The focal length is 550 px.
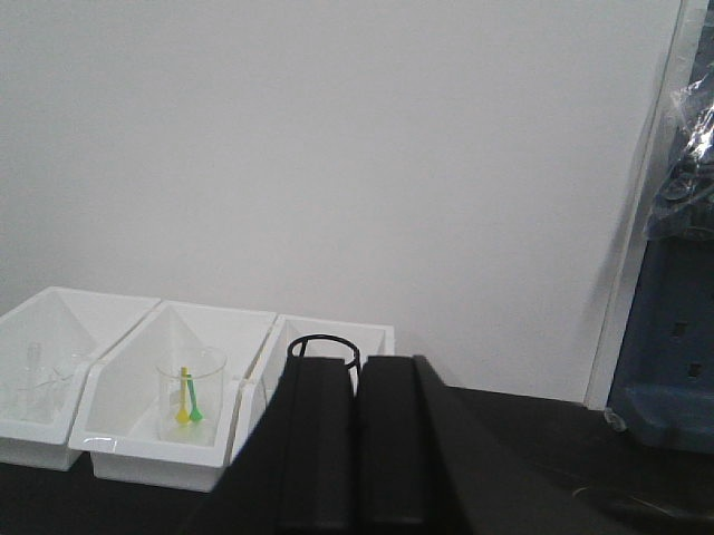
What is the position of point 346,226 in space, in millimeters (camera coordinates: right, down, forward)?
(-14, -34, 750)

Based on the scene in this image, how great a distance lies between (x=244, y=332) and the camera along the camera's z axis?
730mm

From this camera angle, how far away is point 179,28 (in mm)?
691

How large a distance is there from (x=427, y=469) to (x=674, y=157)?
67.0cm

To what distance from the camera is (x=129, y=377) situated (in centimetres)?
62.6

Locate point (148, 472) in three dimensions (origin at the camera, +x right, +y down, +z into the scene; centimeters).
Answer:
(-20.8, 22.1, 55.9)

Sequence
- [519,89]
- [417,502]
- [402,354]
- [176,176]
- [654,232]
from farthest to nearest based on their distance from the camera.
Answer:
[402,354], [176,176], [519,89], [654,232], [417,502]

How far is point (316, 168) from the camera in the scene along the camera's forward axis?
730 mm

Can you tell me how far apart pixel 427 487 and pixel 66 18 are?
79.4 centimetres

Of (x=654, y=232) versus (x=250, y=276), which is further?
(x=250, y=276)

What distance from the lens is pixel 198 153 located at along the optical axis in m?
0.735

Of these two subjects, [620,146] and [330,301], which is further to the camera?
[330,301]

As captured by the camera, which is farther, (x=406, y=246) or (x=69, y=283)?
(x=69, y=283)

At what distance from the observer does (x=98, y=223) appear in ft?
2.542

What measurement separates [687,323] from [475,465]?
772 mm

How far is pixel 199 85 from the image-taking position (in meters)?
0.709

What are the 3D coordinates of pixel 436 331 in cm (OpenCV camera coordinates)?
(11.4, 11.4, 78.6)

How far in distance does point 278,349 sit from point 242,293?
0.154 meters

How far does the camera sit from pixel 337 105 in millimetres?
704

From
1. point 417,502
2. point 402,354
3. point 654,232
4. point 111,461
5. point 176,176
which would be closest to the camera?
point 417,502

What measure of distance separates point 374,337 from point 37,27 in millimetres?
583

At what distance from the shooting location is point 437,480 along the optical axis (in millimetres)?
79

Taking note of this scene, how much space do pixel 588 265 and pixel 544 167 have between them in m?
0.148
